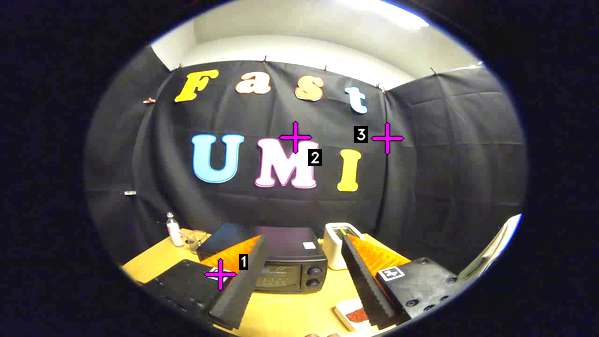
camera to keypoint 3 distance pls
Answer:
42.8 in
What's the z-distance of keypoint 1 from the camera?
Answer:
2.5 in
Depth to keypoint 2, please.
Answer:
35.1 in
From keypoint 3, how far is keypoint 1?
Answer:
52.2 in
